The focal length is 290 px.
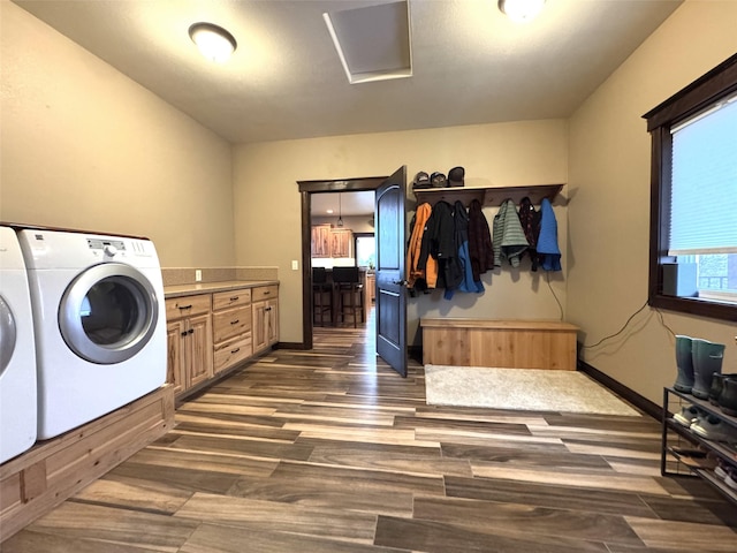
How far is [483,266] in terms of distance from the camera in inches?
115

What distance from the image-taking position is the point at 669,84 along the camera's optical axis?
69.2 inches

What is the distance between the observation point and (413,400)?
2.14m

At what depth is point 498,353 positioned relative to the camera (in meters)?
2.79

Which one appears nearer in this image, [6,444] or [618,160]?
[6,444]

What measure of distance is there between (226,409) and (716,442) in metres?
2.54

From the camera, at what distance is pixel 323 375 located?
2650 millimetres

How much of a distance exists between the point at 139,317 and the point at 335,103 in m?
2.29

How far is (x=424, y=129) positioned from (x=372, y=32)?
1.38m

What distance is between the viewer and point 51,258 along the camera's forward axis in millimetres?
1190

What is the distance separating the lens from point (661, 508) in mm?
1152

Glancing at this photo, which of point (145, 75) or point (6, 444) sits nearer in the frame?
point (6, 444)

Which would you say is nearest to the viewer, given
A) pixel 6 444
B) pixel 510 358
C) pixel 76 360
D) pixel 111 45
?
pixel 6 444

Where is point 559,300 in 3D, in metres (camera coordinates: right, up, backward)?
(2.00, -0.25, -3.03)

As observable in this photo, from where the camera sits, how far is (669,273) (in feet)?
5.84

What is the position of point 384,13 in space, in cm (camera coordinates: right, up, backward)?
(9, 158, -173)

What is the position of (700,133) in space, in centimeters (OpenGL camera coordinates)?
(187, 81, -162)

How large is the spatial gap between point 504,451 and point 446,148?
281 centimetres

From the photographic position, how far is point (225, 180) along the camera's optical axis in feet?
11.0

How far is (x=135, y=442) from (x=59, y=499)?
34 centimetres

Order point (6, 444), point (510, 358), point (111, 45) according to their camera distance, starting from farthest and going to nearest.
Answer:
point (510, 358) > point (111, 45) > point (6, 444)

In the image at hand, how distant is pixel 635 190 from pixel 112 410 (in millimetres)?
3455

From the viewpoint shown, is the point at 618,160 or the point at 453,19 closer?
the point at 453,19
